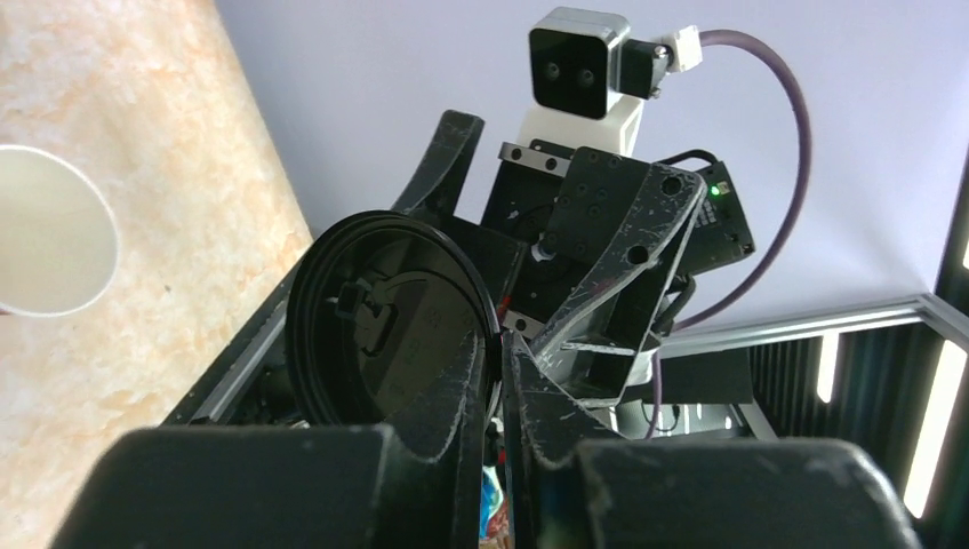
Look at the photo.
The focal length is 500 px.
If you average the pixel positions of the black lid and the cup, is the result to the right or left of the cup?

Right.

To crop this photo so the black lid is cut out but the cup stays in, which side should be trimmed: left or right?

Right.

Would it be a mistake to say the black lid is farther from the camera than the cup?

Yes.

